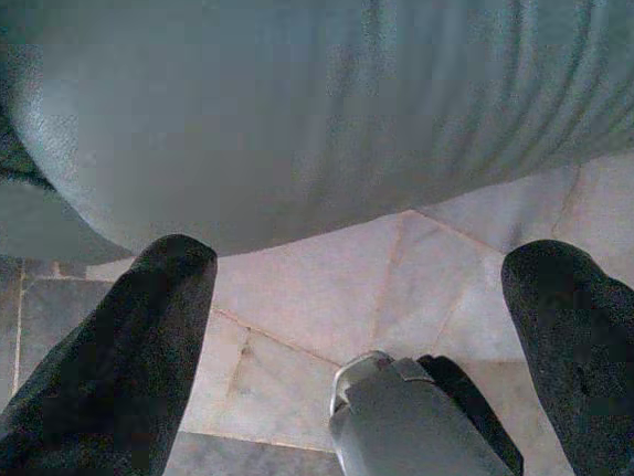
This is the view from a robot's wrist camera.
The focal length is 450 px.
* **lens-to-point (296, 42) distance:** 15.0 centimeters
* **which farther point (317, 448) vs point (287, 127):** Point (317, 448)
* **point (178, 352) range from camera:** 7.8 centimeters
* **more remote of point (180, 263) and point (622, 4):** Point (622, 4)
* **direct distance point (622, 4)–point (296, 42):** 12.8 centimeters
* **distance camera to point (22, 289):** 63.0 centimeters
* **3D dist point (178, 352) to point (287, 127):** 10.8 centimeters
